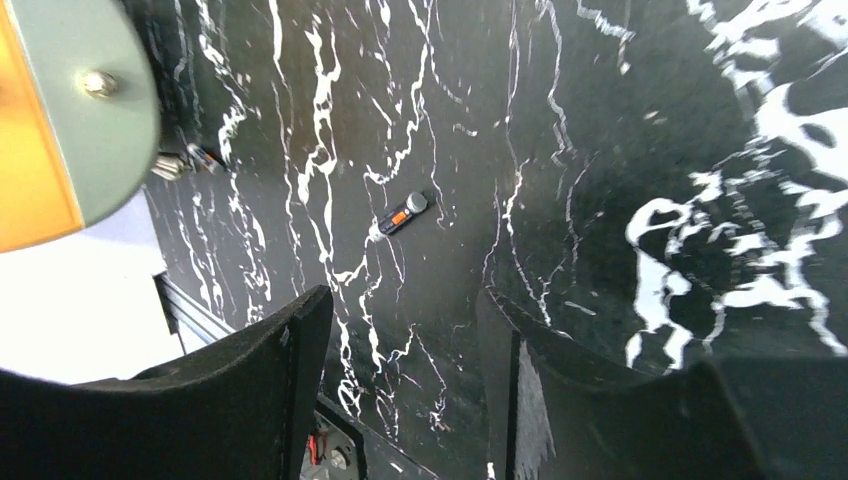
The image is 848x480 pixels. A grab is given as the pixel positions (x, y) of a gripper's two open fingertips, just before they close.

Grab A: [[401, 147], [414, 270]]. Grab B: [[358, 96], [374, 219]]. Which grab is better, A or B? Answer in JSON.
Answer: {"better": "A", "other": "misses"}

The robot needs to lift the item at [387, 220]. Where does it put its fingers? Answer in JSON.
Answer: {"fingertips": [[392, 187], [419, 239]]}

